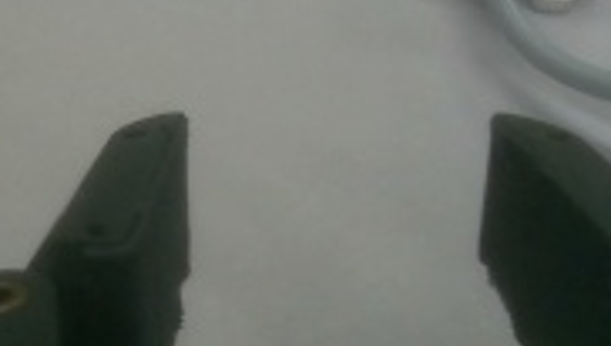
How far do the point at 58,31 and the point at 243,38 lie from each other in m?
0.056

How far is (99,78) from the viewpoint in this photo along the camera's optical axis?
0.202 m

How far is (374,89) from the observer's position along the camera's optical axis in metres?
0.199

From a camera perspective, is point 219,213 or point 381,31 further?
point 381,31

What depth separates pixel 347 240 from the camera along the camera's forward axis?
0.169m

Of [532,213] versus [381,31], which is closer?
[532,213]

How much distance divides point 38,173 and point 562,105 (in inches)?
5.38

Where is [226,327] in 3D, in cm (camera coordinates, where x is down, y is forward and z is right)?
(3.2, 15.5, -1.7)

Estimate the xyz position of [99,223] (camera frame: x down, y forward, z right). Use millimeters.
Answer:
(5, 74, -21)

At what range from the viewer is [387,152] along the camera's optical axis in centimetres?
18.5

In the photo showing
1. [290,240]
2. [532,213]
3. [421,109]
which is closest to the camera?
[532,213]

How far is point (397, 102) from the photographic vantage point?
0.196 m

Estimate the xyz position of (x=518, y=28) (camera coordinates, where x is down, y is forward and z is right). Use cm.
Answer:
(-3.8, 19.1, 5.5)

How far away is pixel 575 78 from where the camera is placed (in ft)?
0.589

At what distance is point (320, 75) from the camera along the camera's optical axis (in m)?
0.202

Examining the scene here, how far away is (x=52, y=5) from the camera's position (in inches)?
8.77

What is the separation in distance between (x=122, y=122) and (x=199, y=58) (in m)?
0.031

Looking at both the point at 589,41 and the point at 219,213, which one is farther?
the point at 589,41

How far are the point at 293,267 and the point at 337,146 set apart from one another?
0.121 feet

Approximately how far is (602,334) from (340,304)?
0.293 feet

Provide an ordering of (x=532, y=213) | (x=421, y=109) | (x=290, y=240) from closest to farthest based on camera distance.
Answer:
1. (x=532, y=213)
2. (x=290, y=240)
3. (x=421, y=109)

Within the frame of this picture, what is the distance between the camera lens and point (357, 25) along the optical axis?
216mm
